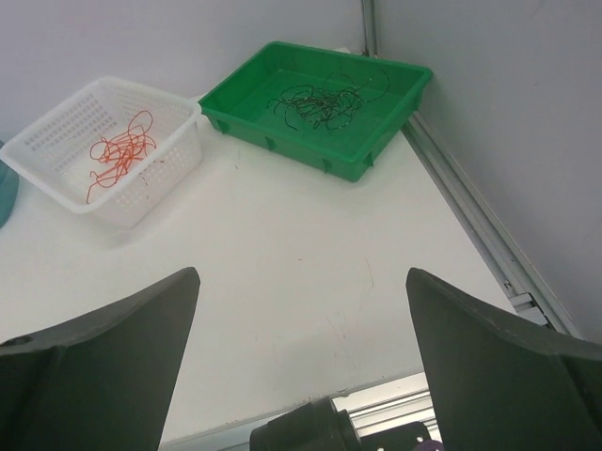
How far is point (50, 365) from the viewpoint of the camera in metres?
0.061

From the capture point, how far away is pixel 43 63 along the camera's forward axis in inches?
29.05

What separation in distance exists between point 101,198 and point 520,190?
572mm

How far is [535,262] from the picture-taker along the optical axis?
46.5 centimetres

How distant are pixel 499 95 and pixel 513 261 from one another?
21.2 centimetres

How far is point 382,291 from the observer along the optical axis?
0.465m

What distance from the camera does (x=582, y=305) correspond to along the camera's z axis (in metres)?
0.403

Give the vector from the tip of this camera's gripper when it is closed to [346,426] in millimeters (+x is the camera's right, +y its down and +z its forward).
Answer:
(32, 126, 116)

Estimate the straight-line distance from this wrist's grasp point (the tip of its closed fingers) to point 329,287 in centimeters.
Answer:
34.2

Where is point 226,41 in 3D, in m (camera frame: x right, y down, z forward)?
(-0.171, -0.407, 0.791)

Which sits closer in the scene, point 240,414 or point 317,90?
point 240,414

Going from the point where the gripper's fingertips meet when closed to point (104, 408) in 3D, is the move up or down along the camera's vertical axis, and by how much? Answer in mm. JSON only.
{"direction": "down", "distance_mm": 21}

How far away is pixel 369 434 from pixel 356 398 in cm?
4.2

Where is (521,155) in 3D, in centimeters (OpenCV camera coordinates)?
(25.9, -8.8, 43.6)

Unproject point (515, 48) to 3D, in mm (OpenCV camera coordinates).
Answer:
(228, -195, 393)

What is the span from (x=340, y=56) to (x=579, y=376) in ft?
2.440

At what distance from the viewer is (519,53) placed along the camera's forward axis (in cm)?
39.0

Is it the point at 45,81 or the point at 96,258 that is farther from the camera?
the point at 45,81

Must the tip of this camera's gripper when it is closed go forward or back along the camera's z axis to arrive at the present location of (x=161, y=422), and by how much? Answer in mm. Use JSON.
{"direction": "back", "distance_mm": 41}

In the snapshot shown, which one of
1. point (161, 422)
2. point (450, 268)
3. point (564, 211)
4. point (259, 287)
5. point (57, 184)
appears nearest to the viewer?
point (161, 422)

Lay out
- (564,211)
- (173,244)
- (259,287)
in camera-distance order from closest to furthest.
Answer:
(564,211) < (259,287) < (173,244)

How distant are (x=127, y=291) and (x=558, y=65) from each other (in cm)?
60.3

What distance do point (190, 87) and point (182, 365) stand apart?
0.640 metres

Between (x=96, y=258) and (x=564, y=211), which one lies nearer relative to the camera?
(x=564, y=211)

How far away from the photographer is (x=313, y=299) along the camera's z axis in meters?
0.479

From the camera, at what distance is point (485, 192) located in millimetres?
543

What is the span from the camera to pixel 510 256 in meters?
0.485
